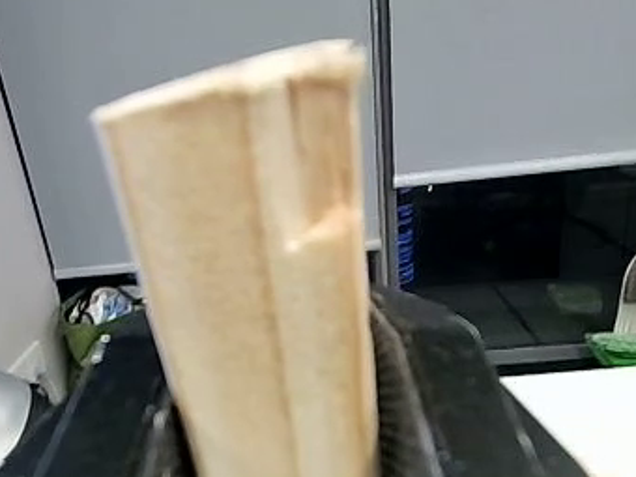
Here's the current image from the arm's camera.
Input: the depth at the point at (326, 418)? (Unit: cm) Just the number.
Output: 6.5
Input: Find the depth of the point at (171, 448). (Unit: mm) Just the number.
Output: 63
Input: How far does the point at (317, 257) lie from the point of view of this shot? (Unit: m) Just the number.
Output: 0.059
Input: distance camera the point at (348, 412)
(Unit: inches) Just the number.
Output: 2.6
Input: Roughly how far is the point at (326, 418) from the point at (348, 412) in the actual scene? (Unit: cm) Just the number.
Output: 0.3
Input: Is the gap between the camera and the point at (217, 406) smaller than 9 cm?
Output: yes
